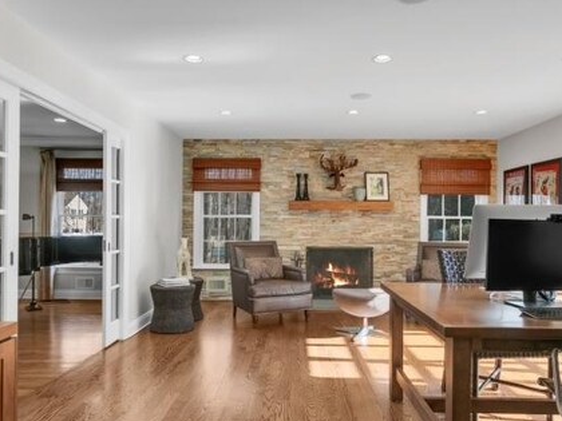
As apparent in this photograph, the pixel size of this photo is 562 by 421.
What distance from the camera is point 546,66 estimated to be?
11.5 ft

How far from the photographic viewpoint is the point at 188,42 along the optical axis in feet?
10.2

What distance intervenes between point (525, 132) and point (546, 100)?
1.49 metres

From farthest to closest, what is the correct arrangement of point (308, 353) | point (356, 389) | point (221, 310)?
point (221, 310) → point (308, 353) → point (356, 389)

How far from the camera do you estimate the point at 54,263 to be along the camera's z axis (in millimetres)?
6228

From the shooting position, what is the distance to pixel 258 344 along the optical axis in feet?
14.3

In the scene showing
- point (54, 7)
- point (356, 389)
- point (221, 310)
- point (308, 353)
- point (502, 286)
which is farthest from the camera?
point (221, 310)

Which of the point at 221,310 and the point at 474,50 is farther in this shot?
the point at 221,310

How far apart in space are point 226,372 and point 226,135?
3775 mm

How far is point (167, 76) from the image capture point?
388cm

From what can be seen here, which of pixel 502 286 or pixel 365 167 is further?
pixel 365 167

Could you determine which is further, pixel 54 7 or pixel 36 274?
pixel 36 274

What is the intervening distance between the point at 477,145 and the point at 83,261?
6.06 meters

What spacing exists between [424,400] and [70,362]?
9.66ft

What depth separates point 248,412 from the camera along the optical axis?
109 inches

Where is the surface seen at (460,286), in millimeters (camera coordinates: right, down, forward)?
(1239, 526, 3016)

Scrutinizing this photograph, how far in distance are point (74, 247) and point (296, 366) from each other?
4.23 m

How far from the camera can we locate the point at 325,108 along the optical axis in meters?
4.91

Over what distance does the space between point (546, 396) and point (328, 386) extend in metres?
1.47

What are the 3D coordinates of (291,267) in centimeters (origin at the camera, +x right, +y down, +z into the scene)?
(13, 76, 579)

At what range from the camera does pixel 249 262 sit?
224 inches

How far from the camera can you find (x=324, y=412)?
2.77 metres

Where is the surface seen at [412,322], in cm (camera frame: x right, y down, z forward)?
(162, 138, 539)
